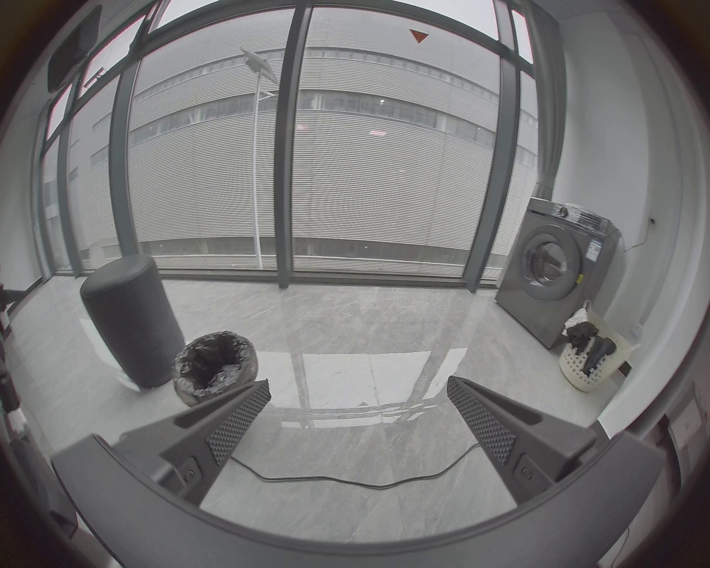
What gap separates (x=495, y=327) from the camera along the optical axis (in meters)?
1.040

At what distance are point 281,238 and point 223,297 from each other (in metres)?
0.529

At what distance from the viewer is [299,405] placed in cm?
57.4

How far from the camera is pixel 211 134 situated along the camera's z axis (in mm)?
826

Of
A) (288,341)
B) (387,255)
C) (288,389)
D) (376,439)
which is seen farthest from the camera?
(387,255)

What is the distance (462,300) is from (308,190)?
130.0 centimetres

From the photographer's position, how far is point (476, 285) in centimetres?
139.5

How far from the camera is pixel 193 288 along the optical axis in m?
1.092

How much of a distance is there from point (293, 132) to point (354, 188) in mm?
501

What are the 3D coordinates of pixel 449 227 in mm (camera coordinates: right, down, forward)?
(702, -418, 1290)

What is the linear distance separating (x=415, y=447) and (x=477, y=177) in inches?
62.53

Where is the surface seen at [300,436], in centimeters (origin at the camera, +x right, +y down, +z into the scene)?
(-16.6, 46.6, 47.8)

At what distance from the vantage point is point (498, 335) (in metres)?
0.963

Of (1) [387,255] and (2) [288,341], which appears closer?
(2) [288,341]

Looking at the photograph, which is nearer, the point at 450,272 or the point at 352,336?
the point at 352,336

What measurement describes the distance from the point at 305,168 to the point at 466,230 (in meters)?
1.224

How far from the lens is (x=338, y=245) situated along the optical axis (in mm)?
1275

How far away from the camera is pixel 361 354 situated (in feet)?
2.672

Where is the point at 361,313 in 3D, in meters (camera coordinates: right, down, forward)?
(0.039, 0.167, 1.076)

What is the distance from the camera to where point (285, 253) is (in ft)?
3.758

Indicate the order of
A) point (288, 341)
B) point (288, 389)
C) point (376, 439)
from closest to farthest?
1. point (376, 439)
2. point (288, 389)
3. point (288, 341)

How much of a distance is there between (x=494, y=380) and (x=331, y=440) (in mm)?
733

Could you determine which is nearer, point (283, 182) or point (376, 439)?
point (376, 439)
